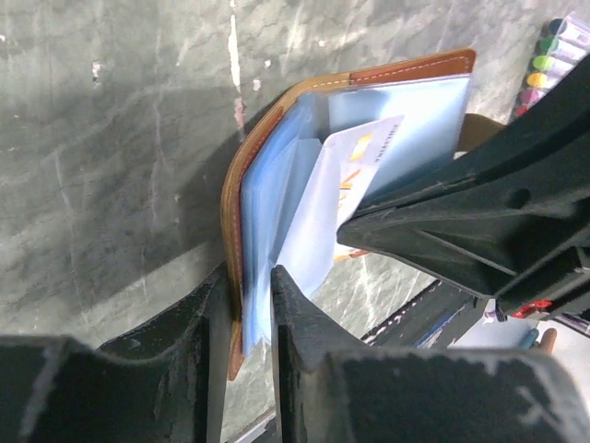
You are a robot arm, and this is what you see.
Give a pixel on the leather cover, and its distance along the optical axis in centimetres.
(232, 231), 13.4 cm

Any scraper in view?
No.

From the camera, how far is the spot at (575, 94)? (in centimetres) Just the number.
14.5

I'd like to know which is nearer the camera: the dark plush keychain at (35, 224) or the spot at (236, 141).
Dark plush keychain not found.

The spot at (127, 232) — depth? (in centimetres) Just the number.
13.6

